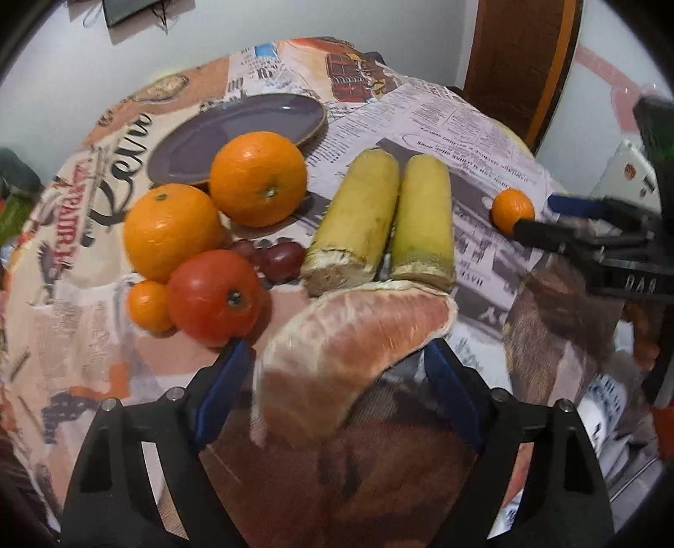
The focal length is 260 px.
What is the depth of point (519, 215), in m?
0.152
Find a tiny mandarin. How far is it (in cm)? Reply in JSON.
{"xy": [511, 206], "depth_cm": 15.5}
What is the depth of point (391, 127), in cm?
24.3
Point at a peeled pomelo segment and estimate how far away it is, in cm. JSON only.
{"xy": [312, 372], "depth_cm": 9.5}
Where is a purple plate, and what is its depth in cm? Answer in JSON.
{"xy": [183, 158], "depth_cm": 21.3}
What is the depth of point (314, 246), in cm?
12.2
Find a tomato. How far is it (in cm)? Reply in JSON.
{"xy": [216, 295], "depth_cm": 10.0}
